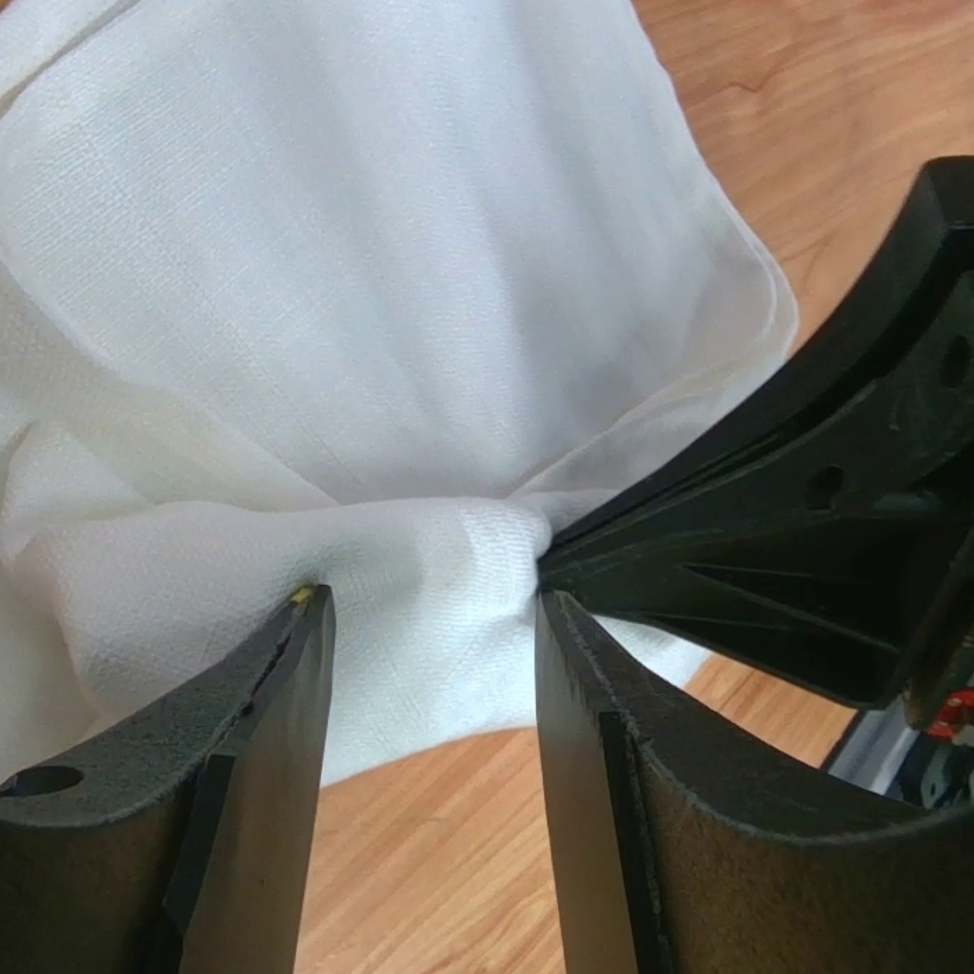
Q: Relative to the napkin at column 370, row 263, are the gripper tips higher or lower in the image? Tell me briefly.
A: In the image, the gripper tips appear lower than the napkin at column 370, row 263.
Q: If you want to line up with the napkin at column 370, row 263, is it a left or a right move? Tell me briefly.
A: Looks like left.
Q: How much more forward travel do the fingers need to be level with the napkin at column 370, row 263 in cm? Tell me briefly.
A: About 8.2 centimetres.
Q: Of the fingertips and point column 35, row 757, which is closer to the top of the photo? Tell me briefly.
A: The fingertips are closer to the top edge than point column 35, row 757.
